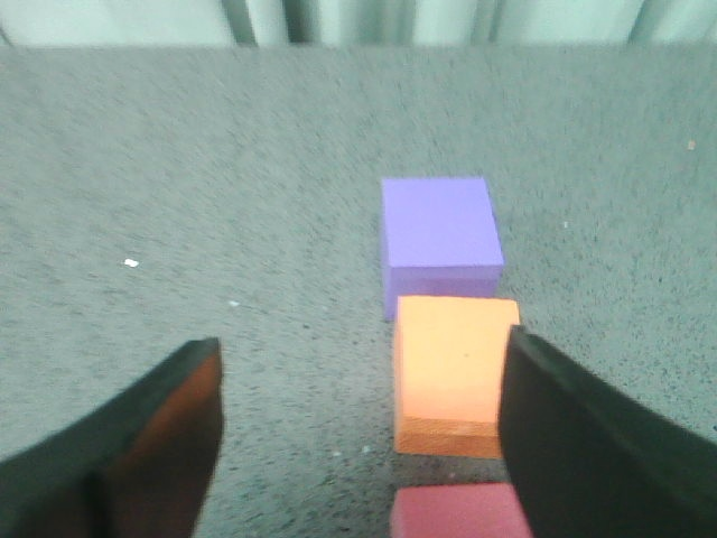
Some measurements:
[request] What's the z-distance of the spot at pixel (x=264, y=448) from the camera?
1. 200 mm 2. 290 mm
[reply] 2
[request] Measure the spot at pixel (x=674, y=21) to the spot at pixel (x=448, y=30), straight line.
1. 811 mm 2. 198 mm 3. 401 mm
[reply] 2
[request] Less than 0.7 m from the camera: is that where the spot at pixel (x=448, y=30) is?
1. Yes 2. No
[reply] 1
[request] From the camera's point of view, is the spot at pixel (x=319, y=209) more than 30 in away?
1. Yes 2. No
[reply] 2
